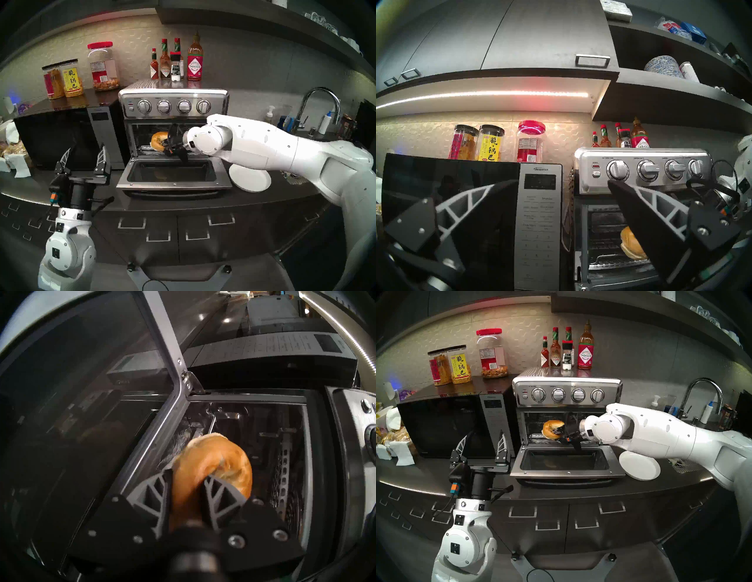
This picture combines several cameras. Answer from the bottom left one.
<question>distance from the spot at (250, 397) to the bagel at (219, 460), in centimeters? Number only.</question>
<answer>11.2</answer>
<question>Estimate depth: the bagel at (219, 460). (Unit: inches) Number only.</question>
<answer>4.4</answer>
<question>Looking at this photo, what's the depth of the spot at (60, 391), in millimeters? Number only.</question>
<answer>131</answer>
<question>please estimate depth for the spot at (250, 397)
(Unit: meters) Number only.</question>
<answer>0.179</answer>
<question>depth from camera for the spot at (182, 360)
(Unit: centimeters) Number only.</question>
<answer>19.2</answer>
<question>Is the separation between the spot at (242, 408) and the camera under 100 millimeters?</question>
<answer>No.</answer>
